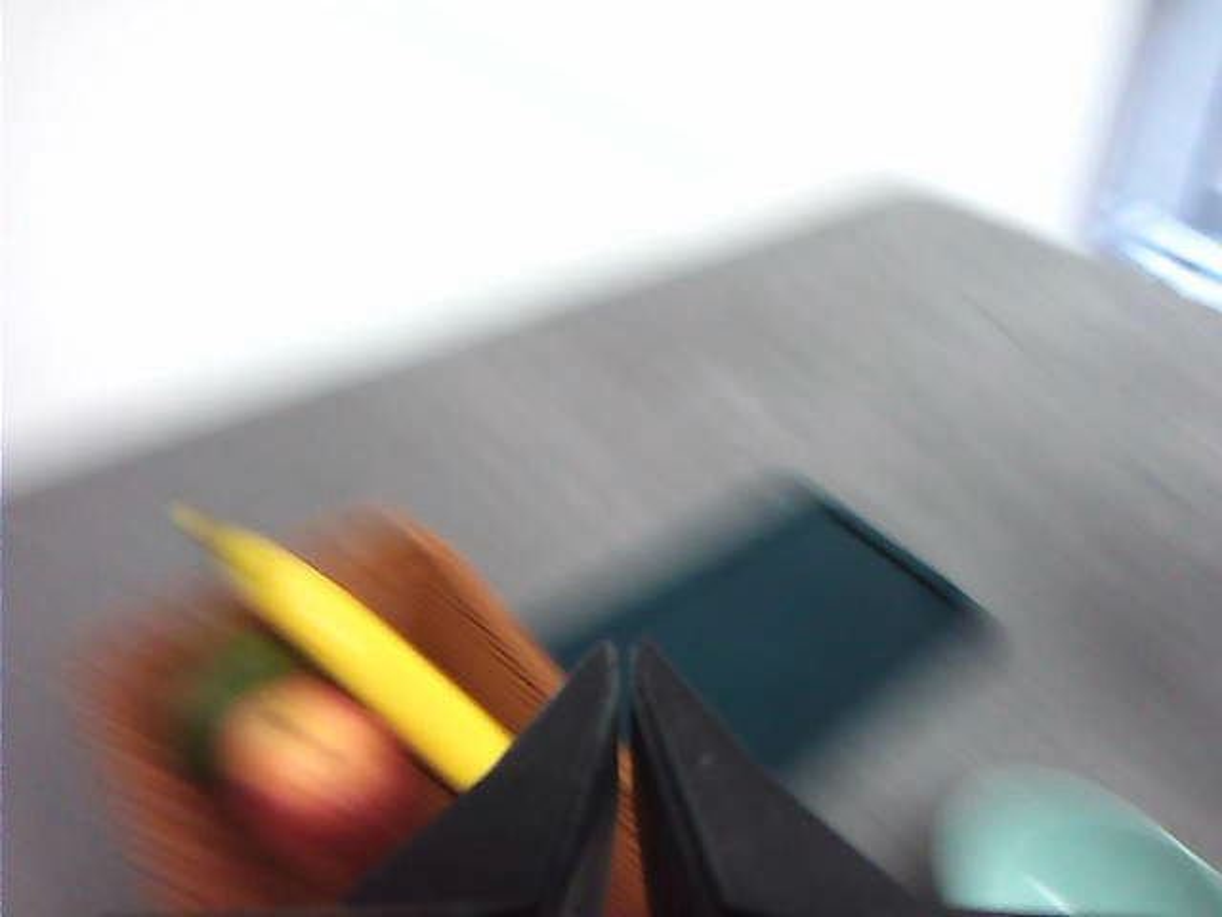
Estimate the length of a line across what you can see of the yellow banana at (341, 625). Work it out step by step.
Real span: about 3.8 cm
Edge pixels: (313, 658), (361, 604)
Span in the image = sqrt((361 - 313)^2 + (658 - 604)^2) = 72 px
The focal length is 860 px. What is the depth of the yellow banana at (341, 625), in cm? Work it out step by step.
Depth = focal length * real span / span in the image = 860 * 3.8 / 72 = 45.4 cm
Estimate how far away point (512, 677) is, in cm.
45.9
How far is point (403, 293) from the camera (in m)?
0.77
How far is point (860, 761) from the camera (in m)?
0.48
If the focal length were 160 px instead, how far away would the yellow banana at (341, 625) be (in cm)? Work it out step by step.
Depth = focal length * real span / span in the image = 160 * 3.8 / 72 = 8.4 cm
